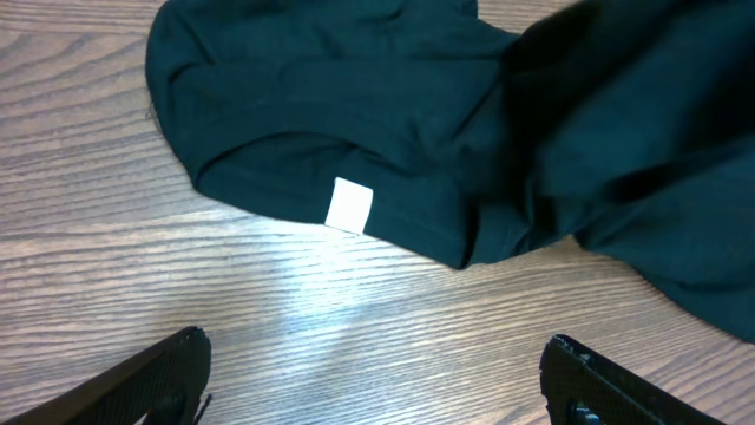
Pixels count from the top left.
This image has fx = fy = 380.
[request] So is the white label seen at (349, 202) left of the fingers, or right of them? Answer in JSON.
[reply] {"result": "left"}
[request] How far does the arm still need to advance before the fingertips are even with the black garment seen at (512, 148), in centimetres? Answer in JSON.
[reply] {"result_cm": 21.9}
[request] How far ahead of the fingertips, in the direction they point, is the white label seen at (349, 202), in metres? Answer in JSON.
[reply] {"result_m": 0.166}
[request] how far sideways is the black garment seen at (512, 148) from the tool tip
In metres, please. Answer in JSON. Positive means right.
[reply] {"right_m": 0.104}
